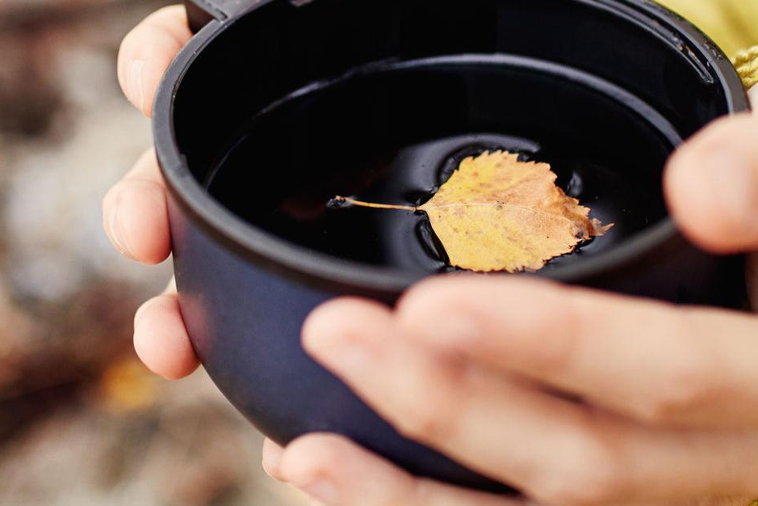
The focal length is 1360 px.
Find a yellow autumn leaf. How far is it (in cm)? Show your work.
Pixel: (504, 215)
Endpoints: (334, 199), (611, 225)
Apparent size = sqrt((611 - 334)^2 + (225 - 199)^2) = 278 px
Real size ≈ 4.6 cm
Depth = focal length * real size / apparent size = 1360 * 4.6 / 278 = 22.5 cm
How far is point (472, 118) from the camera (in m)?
0.250
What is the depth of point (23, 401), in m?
0.442
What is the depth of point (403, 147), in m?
0.249
